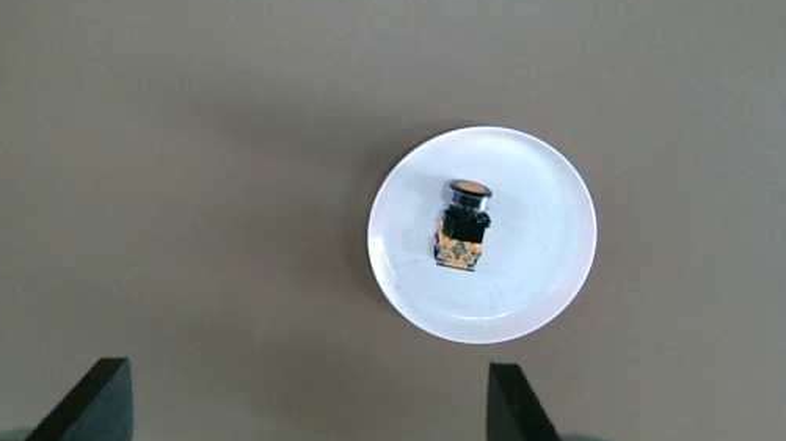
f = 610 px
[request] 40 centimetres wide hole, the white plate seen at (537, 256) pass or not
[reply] Yes.
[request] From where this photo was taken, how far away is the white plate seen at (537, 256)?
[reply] Approximately 50.7 centimetres.
